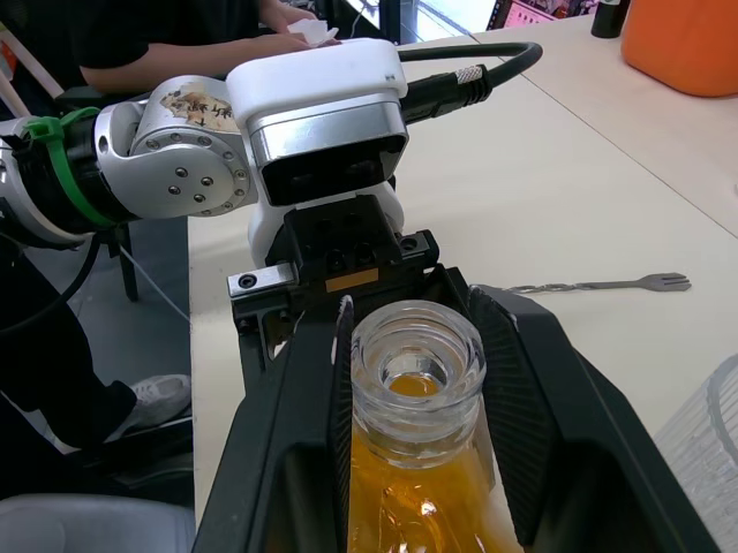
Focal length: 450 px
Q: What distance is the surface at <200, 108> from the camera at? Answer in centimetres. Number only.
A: 20.4
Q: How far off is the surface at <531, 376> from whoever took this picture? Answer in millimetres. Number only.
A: 65
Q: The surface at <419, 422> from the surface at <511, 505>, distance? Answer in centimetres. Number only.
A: 2.1
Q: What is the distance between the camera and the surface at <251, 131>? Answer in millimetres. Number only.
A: 108
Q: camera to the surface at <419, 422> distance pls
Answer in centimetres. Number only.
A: 8.7
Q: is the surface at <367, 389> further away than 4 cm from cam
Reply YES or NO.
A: YES
